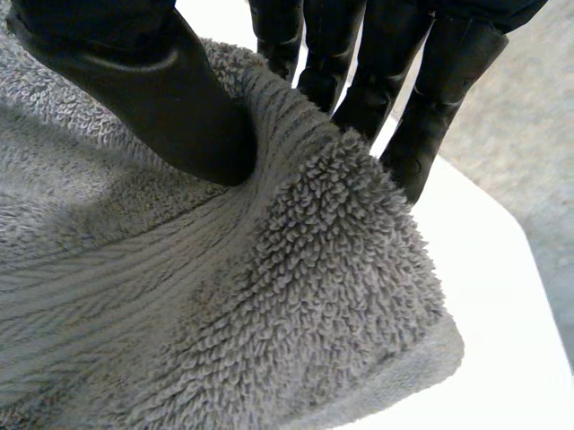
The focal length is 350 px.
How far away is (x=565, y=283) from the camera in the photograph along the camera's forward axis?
0.623 m

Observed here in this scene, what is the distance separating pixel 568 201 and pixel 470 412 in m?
0.490

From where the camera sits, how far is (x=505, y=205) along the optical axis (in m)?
0.605

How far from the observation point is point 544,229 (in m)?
0.598

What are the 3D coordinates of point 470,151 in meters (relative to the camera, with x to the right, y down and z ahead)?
(0.313, -0.101, 0.589)

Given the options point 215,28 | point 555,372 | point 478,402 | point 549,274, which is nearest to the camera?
point 478,402

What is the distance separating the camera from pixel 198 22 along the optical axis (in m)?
0.468

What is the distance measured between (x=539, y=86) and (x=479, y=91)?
0.078 metres

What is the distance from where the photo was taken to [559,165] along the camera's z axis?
1.797 ft

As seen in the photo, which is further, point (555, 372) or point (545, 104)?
point (545, 104)

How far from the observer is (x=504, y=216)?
0.564 meters

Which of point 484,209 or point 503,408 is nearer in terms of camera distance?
point 503,408

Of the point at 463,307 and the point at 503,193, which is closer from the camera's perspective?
the point at 463,307

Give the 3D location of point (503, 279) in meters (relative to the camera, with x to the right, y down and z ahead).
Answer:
(0.253, 0.077, 0.403)

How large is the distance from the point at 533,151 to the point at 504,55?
0.518 ft

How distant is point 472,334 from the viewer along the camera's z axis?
29.5cm

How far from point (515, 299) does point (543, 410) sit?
0.128 metres

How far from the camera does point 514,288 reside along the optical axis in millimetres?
400

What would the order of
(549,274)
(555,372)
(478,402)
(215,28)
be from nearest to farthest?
(478,402), (555,372), (215,28), (549,274)

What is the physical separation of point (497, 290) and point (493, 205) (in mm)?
253

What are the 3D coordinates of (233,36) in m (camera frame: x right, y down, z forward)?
(-0.071, -0.248, 0.495)

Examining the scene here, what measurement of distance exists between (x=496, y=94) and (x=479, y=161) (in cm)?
10.9

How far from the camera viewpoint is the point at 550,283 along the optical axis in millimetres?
634
